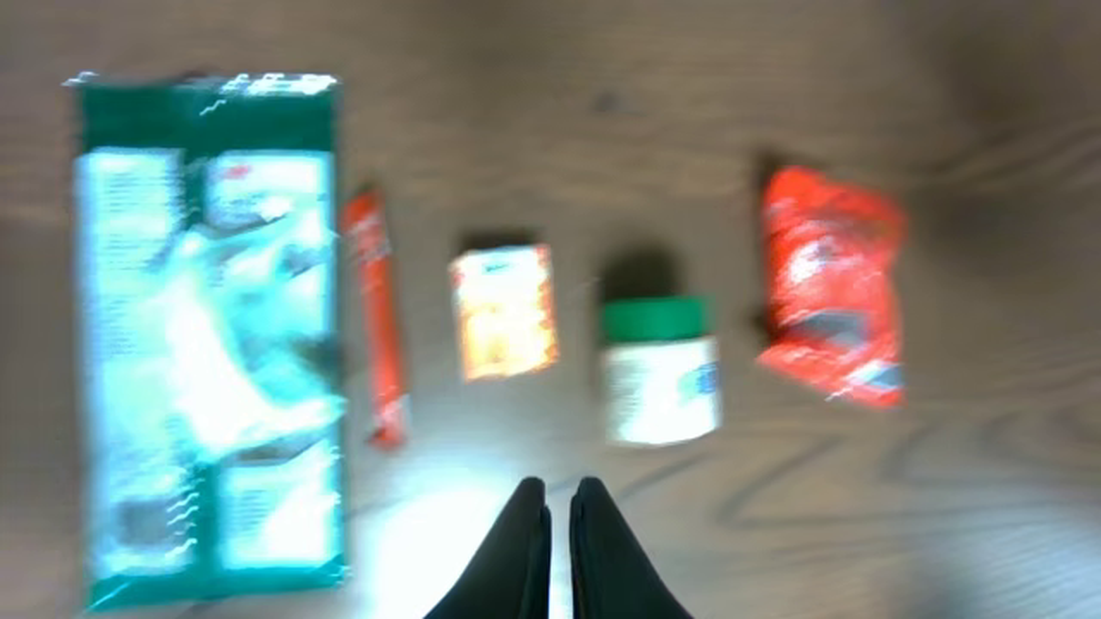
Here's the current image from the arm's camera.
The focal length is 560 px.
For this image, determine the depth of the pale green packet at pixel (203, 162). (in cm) Roughly 32.0 centimeters.
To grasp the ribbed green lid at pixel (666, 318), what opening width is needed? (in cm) I'd estimate 2.5 centimeters.
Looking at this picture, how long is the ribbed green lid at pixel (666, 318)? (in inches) around 2.4 inches
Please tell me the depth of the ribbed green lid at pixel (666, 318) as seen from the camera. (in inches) 12.5 inches, roughly.
